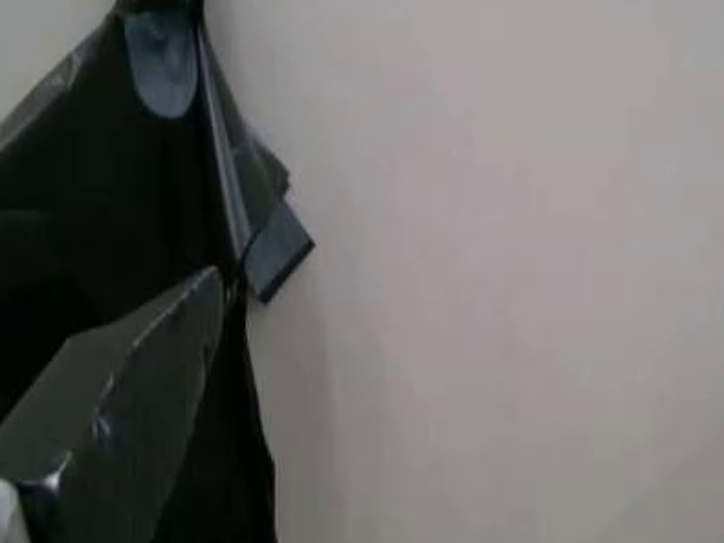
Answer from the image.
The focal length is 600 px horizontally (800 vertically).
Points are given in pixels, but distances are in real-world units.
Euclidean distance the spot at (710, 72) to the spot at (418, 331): 27.5 cm
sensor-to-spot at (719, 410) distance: 48.4 cm
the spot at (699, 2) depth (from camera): 42.8 cm
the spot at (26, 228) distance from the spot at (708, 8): 52.6 cm
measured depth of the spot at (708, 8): 42.8 cm
